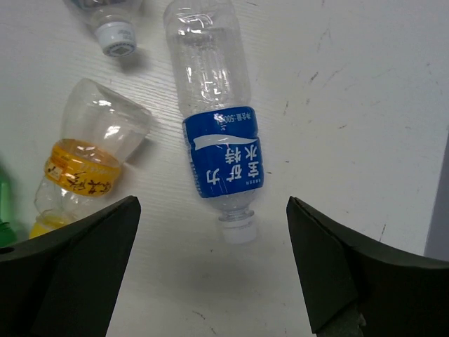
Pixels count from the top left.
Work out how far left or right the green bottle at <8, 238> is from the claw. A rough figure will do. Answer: Maybe 18 centimeters to the left.
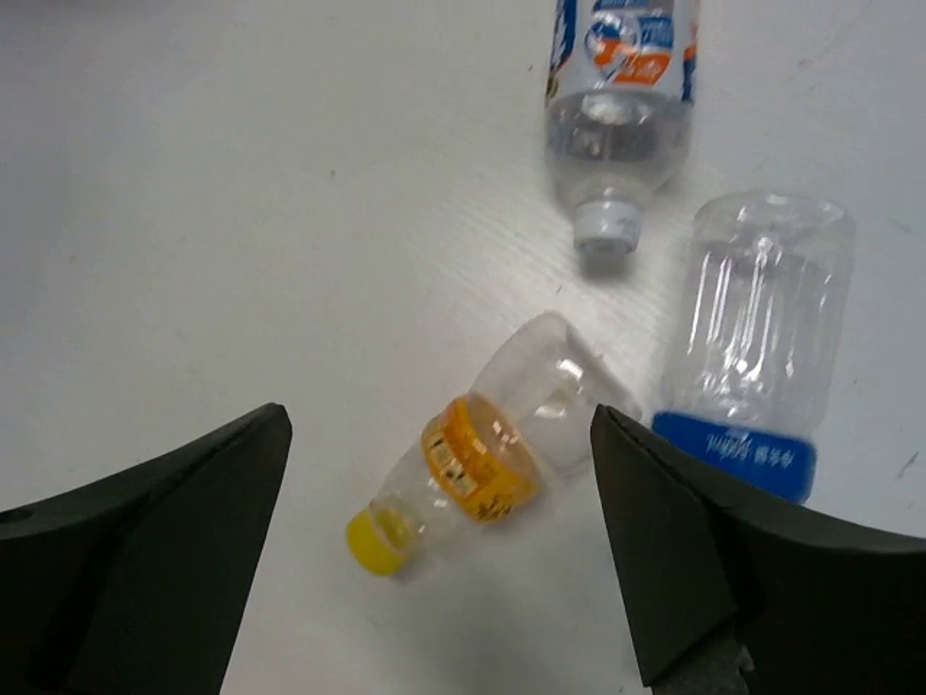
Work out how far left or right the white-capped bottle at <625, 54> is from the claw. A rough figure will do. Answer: Maybe 7 centimeters to the right.
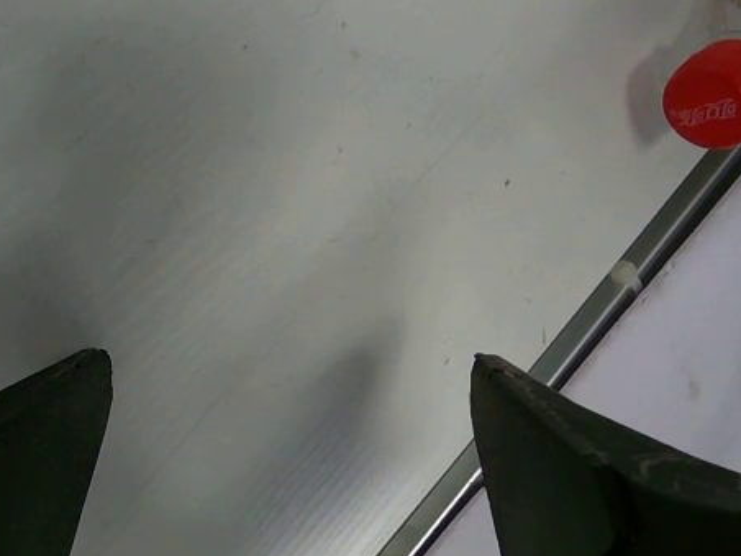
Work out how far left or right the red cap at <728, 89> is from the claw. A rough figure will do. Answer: Maybe 13 centimeters to the right.
